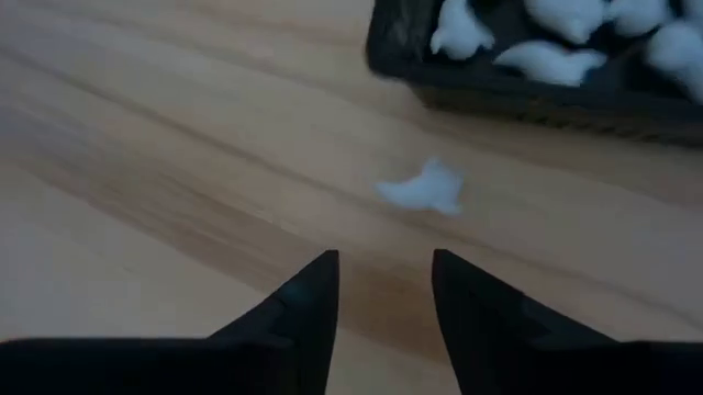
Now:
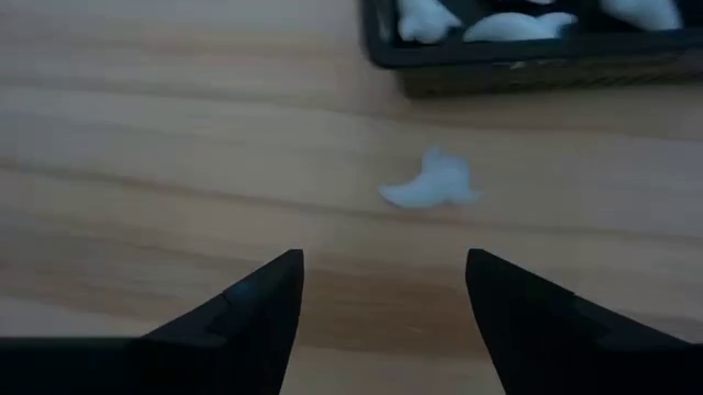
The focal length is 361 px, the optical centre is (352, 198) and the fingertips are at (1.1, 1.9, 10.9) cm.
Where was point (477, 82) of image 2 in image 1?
[487, 105]
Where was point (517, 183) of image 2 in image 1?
[503, 208]
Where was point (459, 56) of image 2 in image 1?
[459, 81]
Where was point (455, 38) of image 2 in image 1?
[482, 60]
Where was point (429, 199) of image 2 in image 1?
[418, 202]
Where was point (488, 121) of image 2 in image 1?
[493, 144]
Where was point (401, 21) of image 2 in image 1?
[435, 32]
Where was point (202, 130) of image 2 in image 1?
[244, 94]
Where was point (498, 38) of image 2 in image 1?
[524, 68]
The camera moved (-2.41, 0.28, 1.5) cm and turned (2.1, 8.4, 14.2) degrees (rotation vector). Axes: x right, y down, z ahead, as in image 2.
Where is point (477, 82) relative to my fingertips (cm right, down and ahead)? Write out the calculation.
Same point in image 1: (487, 105)
Lens distortion: small
Corrected for the turn = (487, 105) rotated by (-2.1, -8.4, -14.2) degrees = (405, 100)
Parallax in x = 405 - 477 = -72 px
Pixels from centre = 405 - 352 = 53 px
Depth = (focal length * move right - pixels from centre * move ahead) / parallax = (361 * (-2.41) - 53 * 1.5) / (-72) = (-870.01 - 79.5) / (-72) = -949.51 / (-72) = 13.2 cm
Right of the camera = (x - centre x) * depth / focal length = (477 - 352) * 13.2 / 361 = 4.6 cm
Down from the camera = (y - centre y) * depth / focal length = (82 - 198) * 13.2 / 361 = -4.2 cm
From the fingertips = (right, down, depth) - fingertips = (4.6, -4.2, 13.2) - (1.1, 1.9, 10.9) = (3.5, -6.1, 2.3) cm
Between the fingers? no
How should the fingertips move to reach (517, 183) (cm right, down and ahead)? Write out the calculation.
Same point in image 1: (503, 208)
Lens distortion: small
Corrected for the turn = (503, 208) rotated by (-2.1, -8.4, -14.2) degrees = (444, 191)
Parallax in x = 444 - 517 = -73 px
Pixels from centre = 444 - 352 = 92 px
Depth = (focal length * move right - pixels from centre * move ahead) / parallax = (361 * (-2.41) - 92 * 1.5) / (-73) = (-870.01 - 138) / (-73) = -1008.01 / (-73) = 13.8 cm
Right of the camera = (x - centre x) * depth / focal length = (517 - 352) * 13.8 / 361 = 6.3 cm
Down from the camera = (y - centre y) * depth / focal length = (183 - 198) * 13.8 / 361 = -0.6 cm
From the fingertips = (right, down, depth) - fingertips = (6.3, -0.6, 13.8) - (1.1, 1.9, 10.9) = (5.2, -2.5, 2.9) cm
Between the fingers? no
